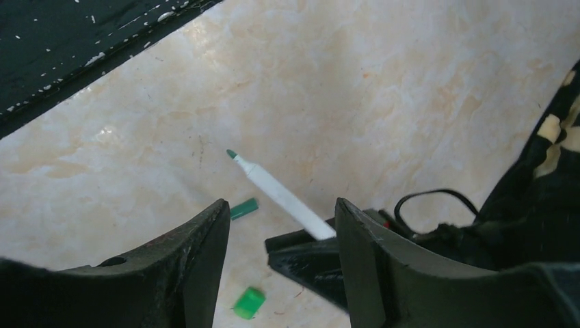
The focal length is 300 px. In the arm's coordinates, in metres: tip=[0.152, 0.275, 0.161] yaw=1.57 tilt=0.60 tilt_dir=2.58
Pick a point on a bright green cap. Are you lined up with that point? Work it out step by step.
Bright green cap: pixel (252, 298)
Going straight down, the gripper lands at: (230, 133)
Error right in the picture ≈ 0.010 m
Error up in the picture ≈ -0.192 m
Picture right, in the arm's axes = (cos(yaw), sin(yaw)) = (cos(1.57), sin(1.57)) = (0.001, 1.000)
Picture up, in the arm's axes = (-sin(yaw), cos(yaw)) = (-1.000, 0.001)
Move = error right × picture right + error up × picture up = 0.010 × (0.001, 1.000) + (-0.192) × (-1.000, 0.001) = (0.192, 0.010) m
New position = tip + move = (0.152, 0.275) + (0.192, 0.010) = (0.344, 0.285) m
Distance to move = √(0.192² + 0.010²) = 0.192 m
Lined up (within 0.02 m)? 0.192 ≥ 0.02, so no
